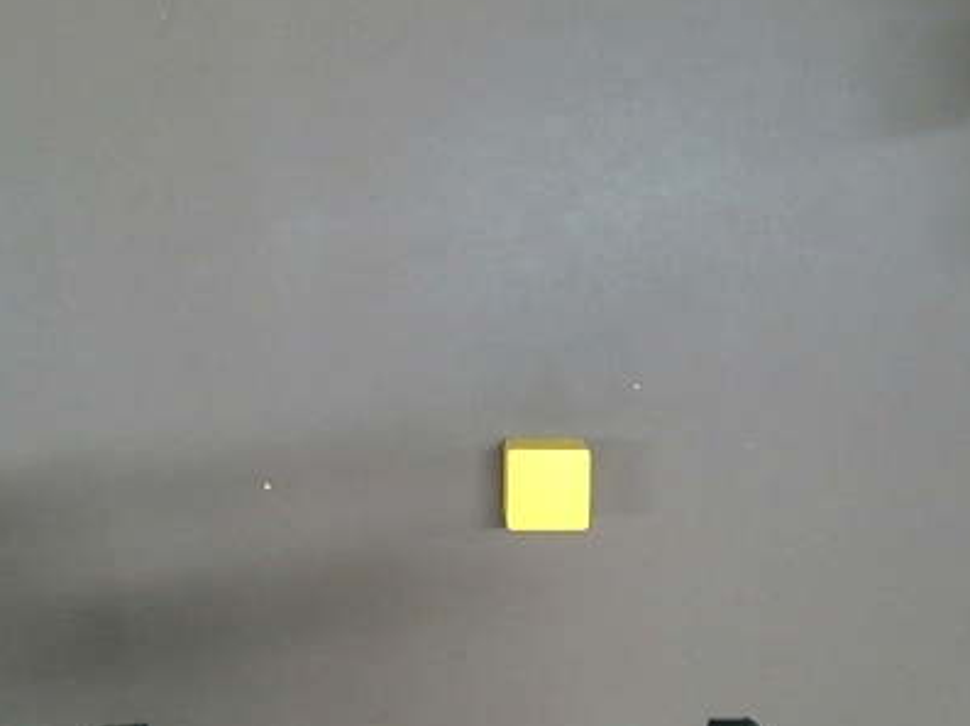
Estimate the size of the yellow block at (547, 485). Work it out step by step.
True span ≈ 5.5 cm
Endpoints: (547, 438), (547, 529)
Apparent span = 529 − 438 = 91 px
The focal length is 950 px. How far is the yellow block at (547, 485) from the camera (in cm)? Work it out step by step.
Depth = focal length × true span ÷ apparent span = 950 × 5.5 ÷ 91 = 57.4 cm
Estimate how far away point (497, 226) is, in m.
0.591
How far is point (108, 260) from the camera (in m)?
0.590
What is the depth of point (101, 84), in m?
0.578
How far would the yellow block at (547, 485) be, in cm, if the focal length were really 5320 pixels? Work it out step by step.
Depth = focal length × true span ÷ apparent span = 5320 × 5.5 ÷ 91 = 321.5 cm
